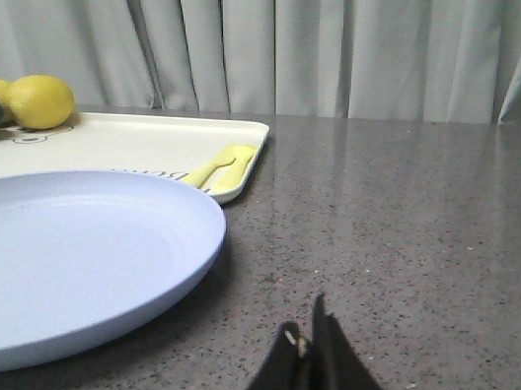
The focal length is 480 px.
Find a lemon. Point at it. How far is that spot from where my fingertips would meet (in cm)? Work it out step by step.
Where the fingertips would meet: pixel (313, 358), depth ~ 11.7 cm
Lemon: pixel (41, 102), depth ~ 57.5 cm
Ahead = object depth - fingertip depth = 57.5 - 11.7 = 45.8 cm
Right of the fingertips ~ -30.7 cm
Down from the fingertips ~ -17.5 cm
Straight-line distance = sqrt(ahead**2 + right**2 + down**2) = sqrt(45.8**2 + (-30.7)**2 + (-17.5)**2) = 57.8 cm
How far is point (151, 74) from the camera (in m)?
0.740
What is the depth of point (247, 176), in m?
0.458
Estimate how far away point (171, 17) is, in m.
0.702
